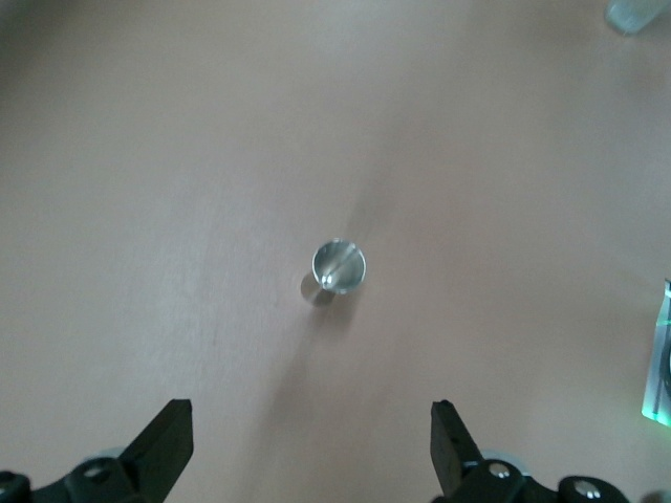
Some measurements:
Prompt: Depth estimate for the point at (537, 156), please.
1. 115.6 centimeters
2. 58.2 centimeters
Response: 2.

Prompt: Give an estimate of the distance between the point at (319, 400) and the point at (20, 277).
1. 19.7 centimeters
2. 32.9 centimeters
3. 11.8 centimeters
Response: 2.

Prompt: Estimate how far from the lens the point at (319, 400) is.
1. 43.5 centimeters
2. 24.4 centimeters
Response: 1.

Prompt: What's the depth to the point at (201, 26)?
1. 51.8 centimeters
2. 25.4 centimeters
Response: 1.

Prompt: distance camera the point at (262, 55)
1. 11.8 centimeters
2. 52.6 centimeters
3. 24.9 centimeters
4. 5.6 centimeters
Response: 2.

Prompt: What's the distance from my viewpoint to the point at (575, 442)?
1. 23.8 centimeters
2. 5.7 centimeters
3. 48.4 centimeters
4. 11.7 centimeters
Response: 3.

